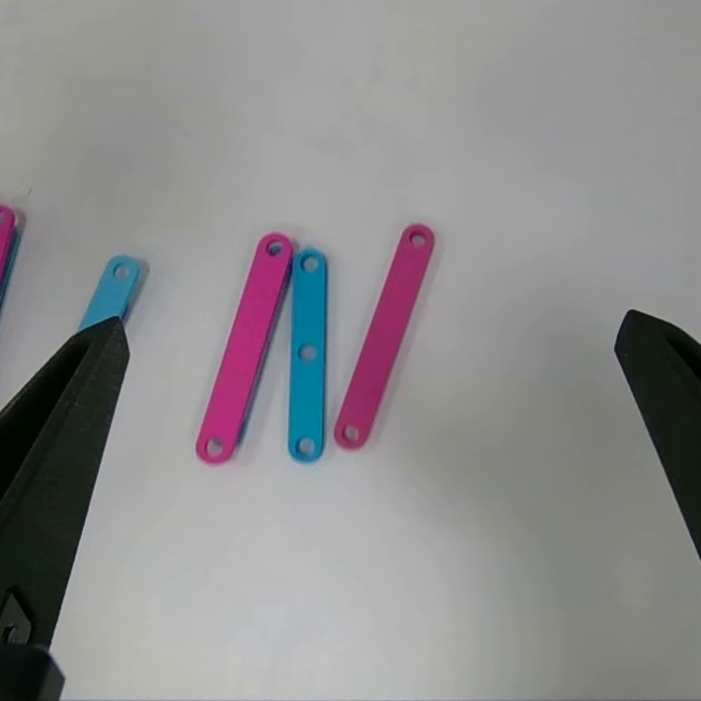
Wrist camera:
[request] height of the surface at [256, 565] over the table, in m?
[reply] 0.000 metres.
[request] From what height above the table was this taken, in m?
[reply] 0.330 metres.
